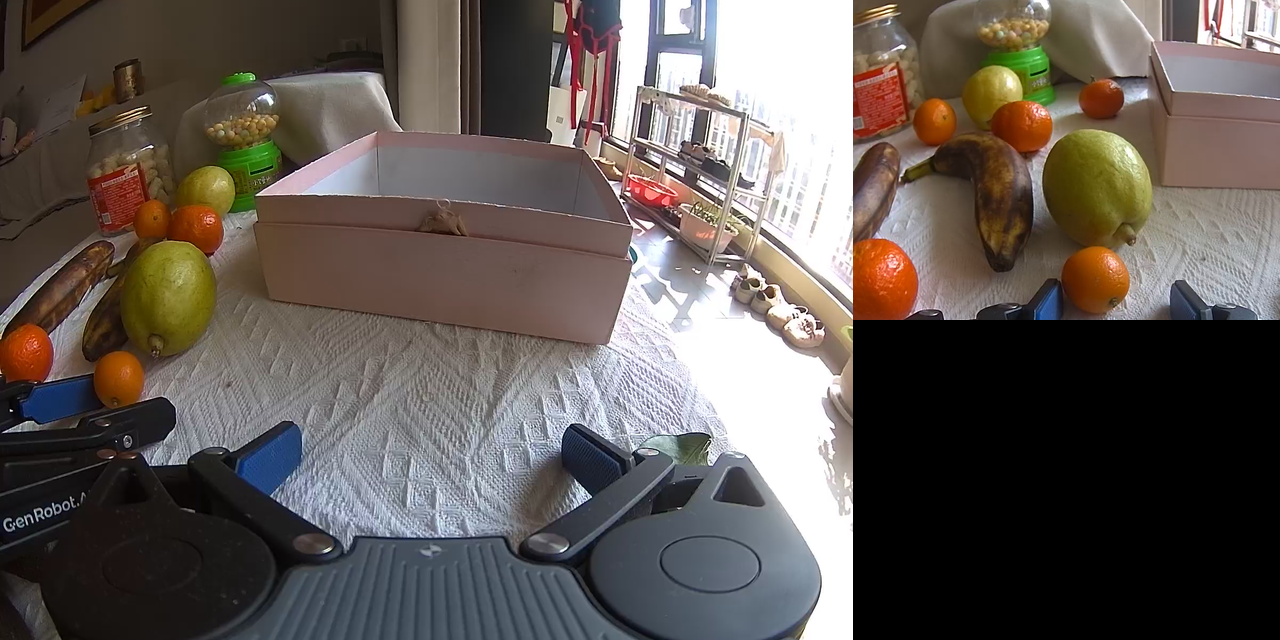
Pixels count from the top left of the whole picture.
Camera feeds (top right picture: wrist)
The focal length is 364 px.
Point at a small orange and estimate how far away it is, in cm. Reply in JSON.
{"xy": [1096, 280], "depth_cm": 15.0}
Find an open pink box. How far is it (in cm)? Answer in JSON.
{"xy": [1273, 146], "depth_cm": 22.6}
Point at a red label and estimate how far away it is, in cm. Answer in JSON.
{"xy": [871, 78], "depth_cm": 29.7}
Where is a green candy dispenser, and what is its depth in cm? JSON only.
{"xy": [1016, 39], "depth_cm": 34.2}
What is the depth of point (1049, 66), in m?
0.39
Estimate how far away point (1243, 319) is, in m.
0.09
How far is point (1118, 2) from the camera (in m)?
0.41
